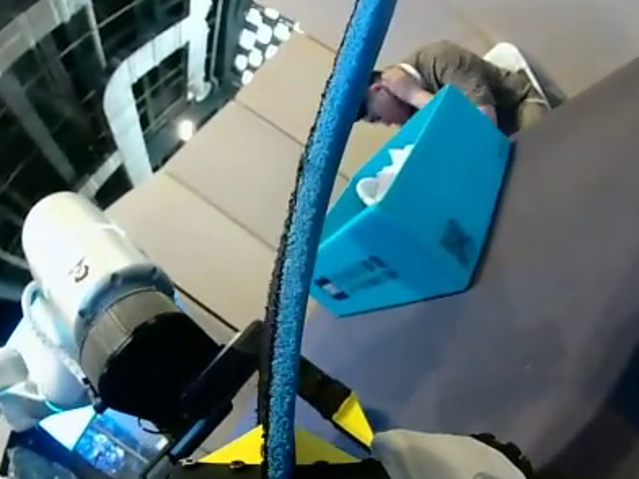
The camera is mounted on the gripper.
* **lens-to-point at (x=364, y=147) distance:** 2.6 m
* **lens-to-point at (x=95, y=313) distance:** 0.2 m
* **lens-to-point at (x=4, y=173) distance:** 3.1 m
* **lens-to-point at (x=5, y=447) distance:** 1.3 m
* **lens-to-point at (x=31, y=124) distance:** 3.1 m
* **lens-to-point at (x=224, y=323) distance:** 1.8 m
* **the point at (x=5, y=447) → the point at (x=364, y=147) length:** 3.5 m
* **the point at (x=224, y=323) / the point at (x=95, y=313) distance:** 1.7 m
